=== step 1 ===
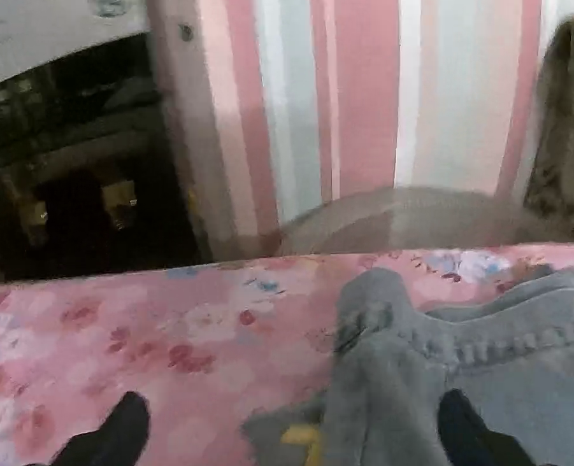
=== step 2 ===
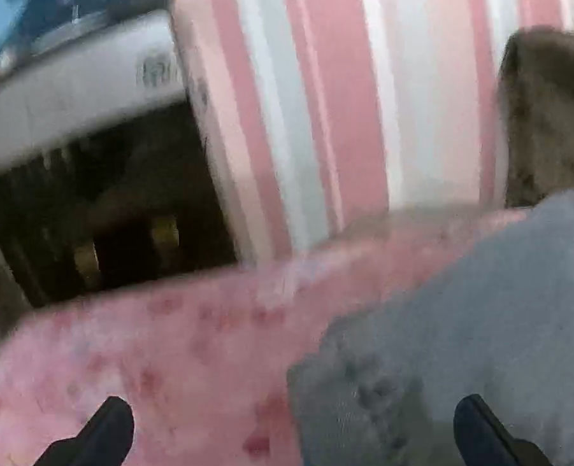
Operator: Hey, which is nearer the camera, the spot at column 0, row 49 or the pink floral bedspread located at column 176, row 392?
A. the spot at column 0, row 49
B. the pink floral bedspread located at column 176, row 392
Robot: B
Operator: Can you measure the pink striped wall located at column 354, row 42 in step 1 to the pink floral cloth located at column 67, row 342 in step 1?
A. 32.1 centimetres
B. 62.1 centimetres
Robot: B
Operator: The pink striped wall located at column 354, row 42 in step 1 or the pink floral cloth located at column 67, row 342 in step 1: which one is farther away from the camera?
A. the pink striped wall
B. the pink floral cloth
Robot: A
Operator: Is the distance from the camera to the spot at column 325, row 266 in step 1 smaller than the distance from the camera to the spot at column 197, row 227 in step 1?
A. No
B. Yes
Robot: B
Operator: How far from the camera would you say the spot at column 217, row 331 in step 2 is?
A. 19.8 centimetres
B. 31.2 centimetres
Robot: B
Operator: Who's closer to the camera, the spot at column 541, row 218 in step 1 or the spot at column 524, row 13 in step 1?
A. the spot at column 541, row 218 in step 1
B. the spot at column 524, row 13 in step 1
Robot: B
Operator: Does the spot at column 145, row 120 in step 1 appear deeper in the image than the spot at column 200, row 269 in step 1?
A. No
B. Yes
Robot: B
